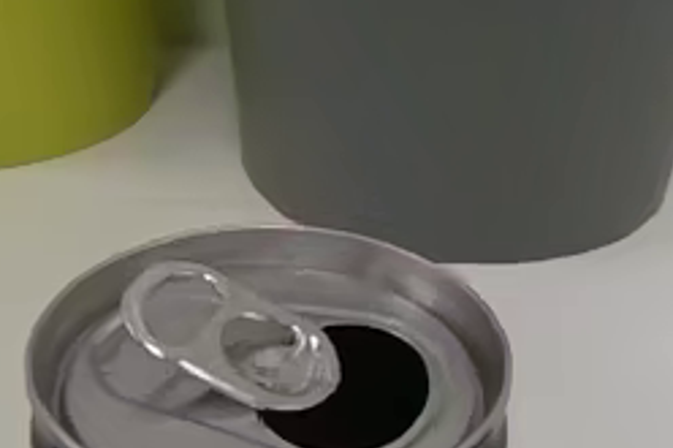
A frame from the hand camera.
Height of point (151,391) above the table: 10 centimeters.
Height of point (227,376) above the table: 10 centimeters.
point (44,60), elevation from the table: 4 centimeters.
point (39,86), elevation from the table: 3 centimeters.
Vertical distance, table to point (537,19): 8 centimeters.
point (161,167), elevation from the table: 0 centimeters.
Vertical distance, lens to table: 17 centimeters.
